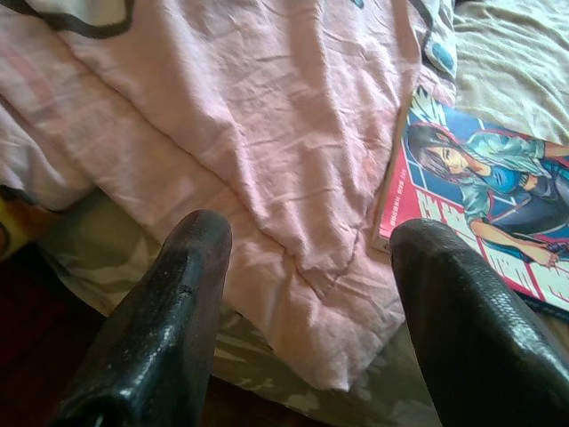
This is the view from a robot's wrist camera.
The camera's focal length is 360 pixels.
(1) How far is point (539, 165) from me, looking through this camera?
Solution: Around 29.0 cm
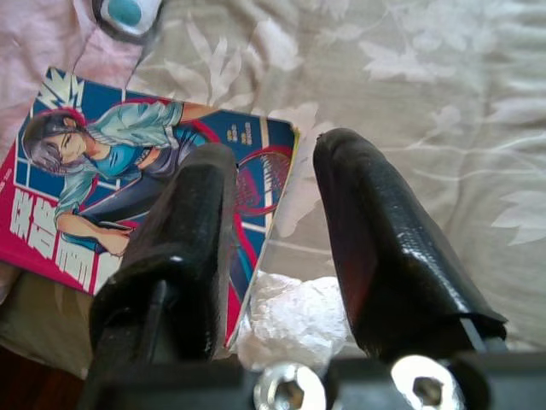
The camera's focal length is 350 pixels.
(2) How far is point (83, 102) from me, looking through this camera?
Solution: Around 26.8 cm
